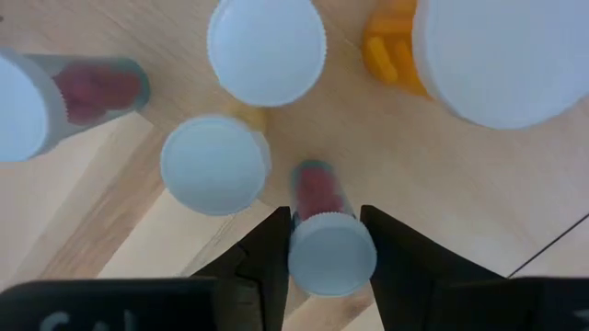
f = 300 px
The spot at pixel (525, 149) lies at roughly 144 mm from the camera.
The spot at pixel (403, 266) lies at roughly 70 mm from the camera.
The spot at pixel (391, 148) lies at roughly 140 mm from the camera.
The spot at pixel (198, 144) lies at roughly 72 mm from the camera.
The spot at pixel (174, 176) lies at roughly 74 mm from the camera.
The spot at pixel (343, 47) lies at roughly 123 mm from the camera.
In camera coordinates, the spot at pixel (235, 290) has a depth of 46 mm.
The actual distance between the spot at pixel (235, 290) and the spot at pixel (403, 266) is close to 42 mm.
